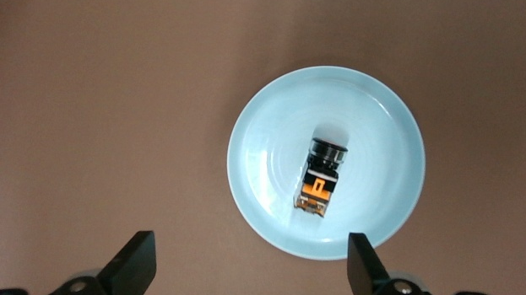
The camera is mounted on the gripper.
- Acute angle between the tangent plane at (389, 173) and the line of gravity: 86 deg
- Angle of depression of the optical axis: 80 deg
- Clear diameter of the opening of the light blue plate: 17.0 cm
